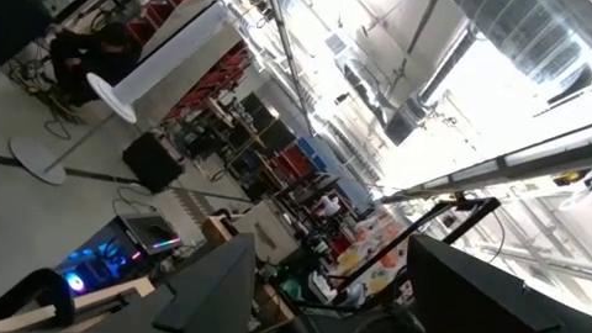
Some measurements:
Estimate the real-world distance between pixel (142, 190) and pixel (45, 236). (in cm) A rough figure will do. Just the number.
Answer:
151
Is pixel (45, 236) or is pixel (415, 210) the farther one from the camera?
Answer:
pixel (415, 210)
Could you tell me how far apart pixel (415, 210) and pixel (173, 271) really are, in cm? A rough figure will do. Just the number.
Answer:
355
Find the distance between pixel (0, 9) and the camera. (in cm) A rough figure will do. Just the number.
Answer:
266
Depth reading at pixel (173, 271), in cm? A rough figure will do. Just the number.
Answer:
179
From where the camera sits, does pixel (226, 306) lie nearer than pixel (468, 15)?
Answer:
yep
